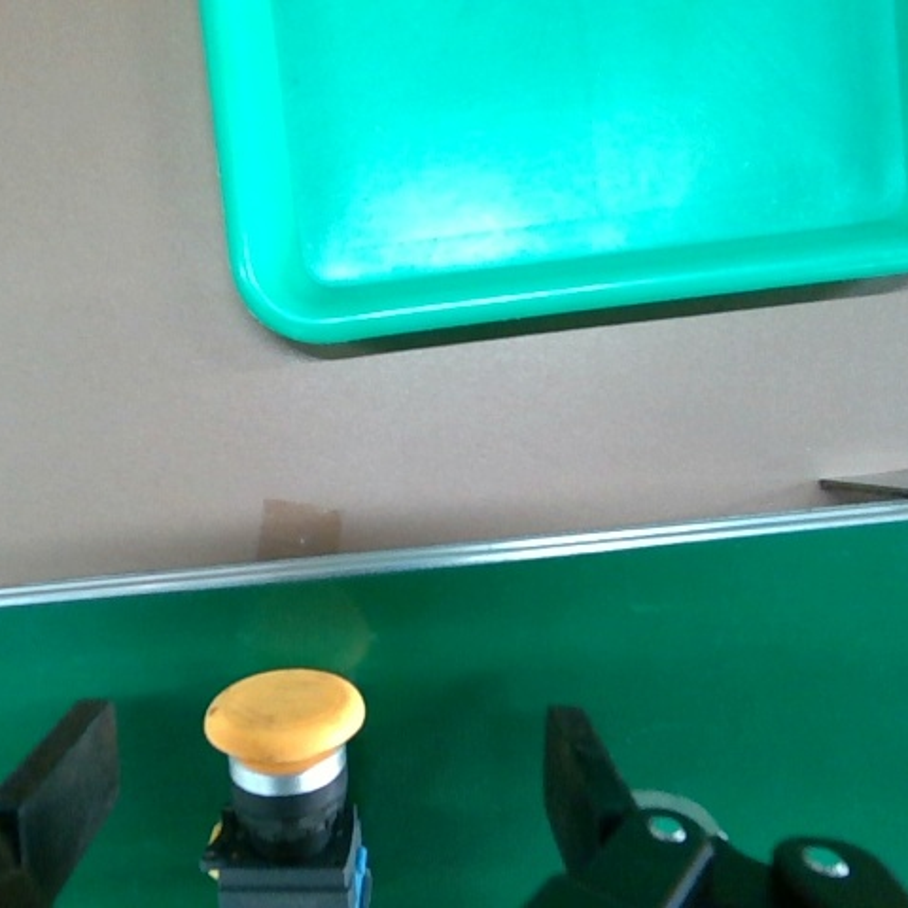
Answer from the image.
Query: When the yellow button at pixel (280, 719) is dragged toward the photo's centre, which side of it trails, right or left?
Result: left
Query: Pushing the yellow button at pixel (280, 719) from its right side in the image, would it travel toward the middle or the edge of the photo?
Result: the edge
